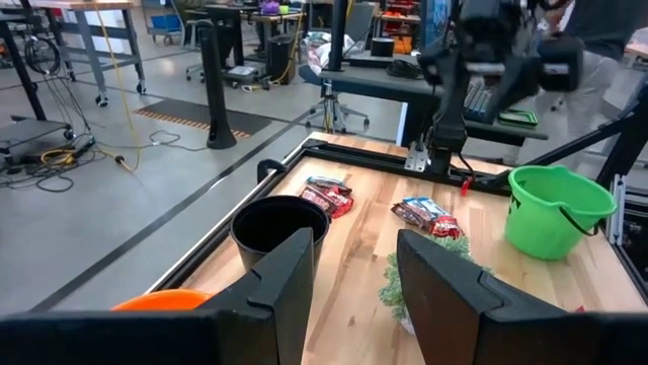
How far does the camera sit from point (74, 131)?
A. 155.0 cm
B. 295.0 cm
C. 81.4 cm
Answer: B
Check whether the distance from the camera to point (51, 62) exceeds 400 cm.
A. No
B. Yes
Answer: A
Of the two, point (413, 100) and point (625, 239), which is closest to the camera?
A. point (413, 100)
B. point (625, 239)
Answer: B
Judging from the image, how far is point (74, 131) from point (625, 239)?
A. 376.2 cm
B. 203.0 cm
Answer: A
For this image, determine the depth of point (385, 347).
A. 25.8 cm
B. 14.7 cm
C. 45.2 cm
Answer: C
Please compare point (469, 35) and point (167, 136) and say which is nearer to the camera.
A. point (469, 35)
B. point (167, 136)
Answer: A
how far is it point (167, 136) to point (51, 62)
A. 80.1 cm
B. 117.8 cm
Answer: B
